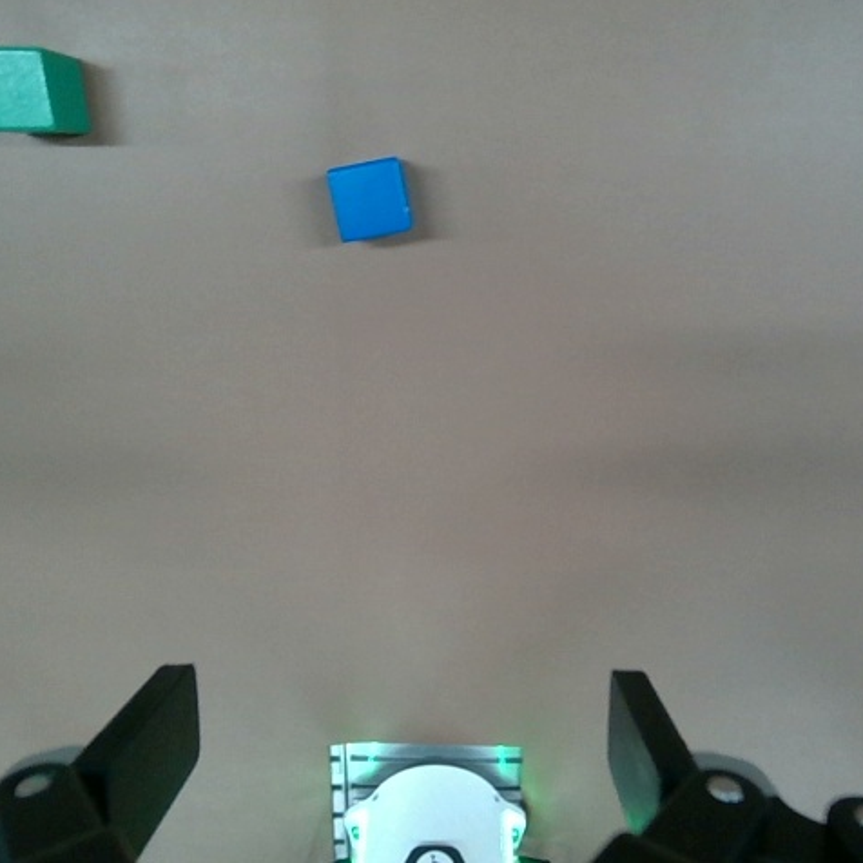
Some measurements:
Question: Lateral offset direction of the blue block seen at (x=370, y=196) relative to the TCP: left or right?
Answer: Looks like left.

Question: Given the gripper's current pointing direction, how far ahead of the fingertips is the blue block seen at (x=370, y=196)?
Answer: Close to 13.4 inches.

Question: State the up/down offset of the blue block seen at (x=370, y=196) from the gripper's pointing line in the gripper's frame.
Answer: Roughly 7.2 inches up.

